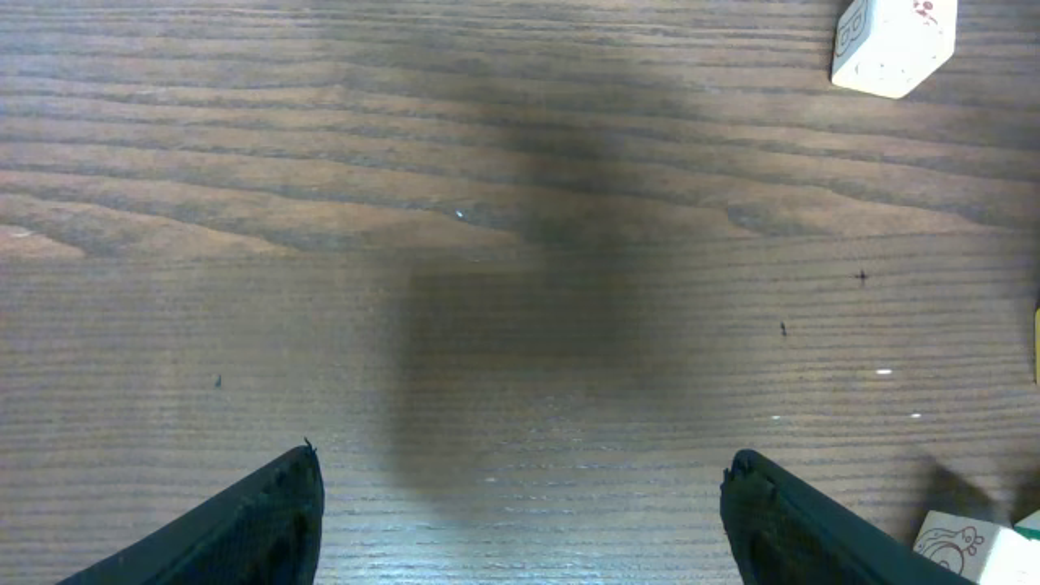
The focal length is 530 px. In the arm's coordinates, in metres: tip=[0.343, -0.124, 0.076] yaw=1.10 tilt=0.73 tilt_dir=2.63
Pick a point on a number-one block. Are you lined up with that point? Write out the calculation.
Number-one block: pixel (894, 39)
Where the gripper would land if lowered straight down: (508, 462)
Gap right in the image ≈ 0.136 m
Gap up in the image ≈ 0.149 m
Image right, in the arm's axes = (cos(yaw), sin(yaw)) = (cos(1.10), sin(1.10)) = (0.454, 0.891)
Image up, in the arm's axes = (-sin(yaw), cos(yaw)) = (-0.891, 0.454)
Move = gap right · image right + gap up · image up = 0.136 · (0.454, 0.891) + 0.149 · (-0.891, 0.454) = (-0.071, 0.189) m
Target = tip + move = (0.343, -0.124) + (-0.071, 0.189) = (0.272, 0.065) m
Length of the move = √((-0.071)² + 0.189²) = 0.202 m
Lined up (within 0.02 m)? 0.202 ≥ 0.02, so no
